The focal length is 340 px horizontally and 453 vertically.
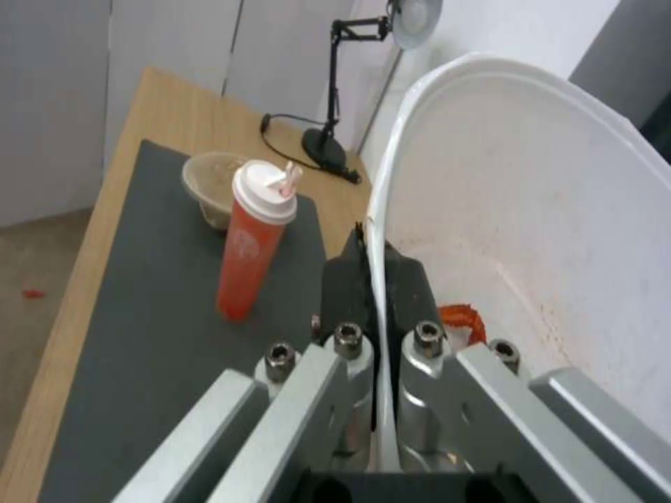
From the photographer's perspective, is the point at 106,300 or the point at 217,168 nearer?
the point at 106,300

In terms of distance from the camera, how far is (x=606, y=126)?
18.4 centimetres

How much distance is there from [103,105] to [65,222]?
0.41 metres

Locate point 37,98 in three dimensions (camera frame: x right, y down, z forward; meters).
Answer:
(-1.036, -0.397, 1.164)

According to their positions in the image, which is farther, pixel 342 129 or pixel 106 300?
pixel 342 129

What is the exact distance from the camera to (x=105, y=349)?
0.45 metres

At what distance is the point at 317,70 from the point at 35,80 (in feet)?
3.24

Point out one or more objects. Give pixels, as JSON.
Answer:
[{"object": "red scraps", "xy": [460, 317]}]

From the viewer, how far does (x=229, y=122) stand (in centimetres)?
91.5

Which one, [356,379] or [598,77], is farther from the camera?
[598,77]

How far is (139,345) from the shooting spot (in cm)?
47.8

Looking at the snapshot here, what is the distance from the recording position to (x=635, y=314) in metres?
0.19

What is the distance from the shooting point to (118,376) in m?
0.44

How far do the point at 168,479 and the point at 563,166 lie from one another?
0.728 feet

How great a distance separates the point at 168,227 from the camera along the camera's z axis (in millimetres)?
621

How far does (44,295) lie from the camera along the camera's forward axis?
1.20 m

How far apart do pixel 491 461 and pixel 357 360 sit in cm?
3.5

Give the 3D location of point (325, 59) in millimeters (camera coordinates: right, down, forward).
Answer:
(-44, -593, 1391)
